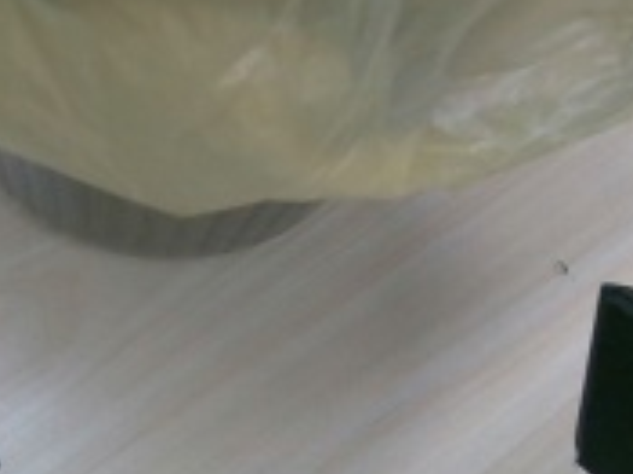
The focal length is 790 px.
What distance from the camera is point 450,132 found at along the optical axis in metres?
0.15

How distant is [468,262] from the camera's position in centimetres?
32.9

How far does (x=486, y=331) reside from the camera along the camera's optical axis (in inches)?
12.62

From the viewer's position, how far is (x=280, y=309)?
29.7cm

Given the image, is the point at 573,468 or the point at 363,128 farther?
the point at 573,468

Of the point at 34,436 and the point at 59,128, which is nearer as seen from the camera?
the point at 59,128

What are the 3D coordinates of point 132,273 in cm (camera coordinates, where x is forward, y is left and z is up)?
(28.4, 6.8, -1.3)

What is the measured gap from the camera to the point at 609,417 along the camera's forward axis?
0.10 metres

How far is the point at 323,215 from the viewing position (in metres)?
0.32

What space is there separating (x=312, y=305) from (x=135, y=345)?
69mm

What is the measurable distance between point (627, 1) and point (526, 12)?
20mm

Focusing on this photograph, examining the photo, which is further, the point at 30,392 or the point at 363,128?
the point at 30,392

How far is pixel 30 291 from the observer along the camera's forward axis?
270 mm

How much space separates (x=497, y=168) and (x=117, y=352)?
162 millimetres

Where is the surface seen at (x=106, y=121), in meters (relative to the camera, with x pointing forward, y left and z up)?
(0.120, 0.033, 0.018)

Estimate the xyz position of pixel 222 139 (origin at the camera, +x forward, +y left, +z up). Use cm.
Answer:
(12.2, 1.5, 1.5)

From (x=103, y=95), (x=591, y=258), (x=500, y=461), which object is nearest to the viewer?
(x=103, y=95)

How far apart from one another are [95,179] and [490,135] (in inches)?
2.93

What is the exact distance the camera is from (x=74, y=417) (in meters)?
0.26

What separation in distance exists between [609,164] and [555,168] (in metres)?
0.03

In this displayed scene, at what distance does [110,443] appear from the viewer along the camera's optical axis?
0.855ft

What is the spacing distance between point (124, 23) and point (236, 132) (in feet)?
0.08

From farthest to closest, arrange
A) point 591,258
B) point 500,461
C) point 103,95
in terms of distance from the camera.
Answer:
point 591,258 → point 500,461 → point 103,95
